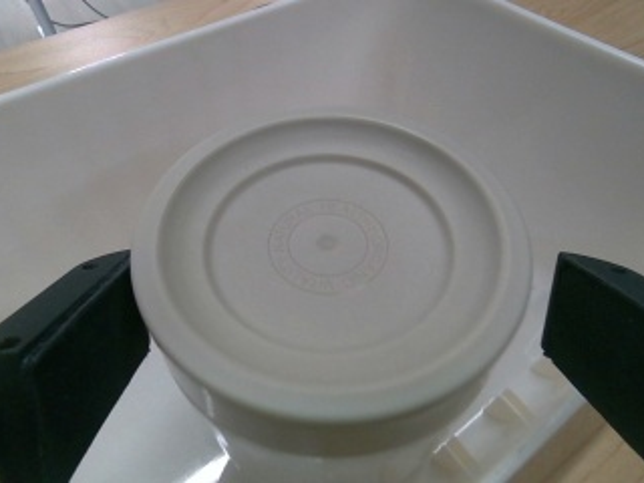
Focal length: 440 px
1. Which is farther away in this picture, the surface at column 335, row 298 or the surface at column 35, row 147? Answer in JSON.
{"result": "surface at column 35, row 147"}
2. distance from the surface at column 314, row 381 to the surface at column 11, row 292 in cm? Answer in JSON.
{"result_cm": 13.0}
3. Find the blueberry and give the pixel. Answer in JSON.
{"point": null}
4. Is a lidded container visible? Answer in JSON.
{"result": true}
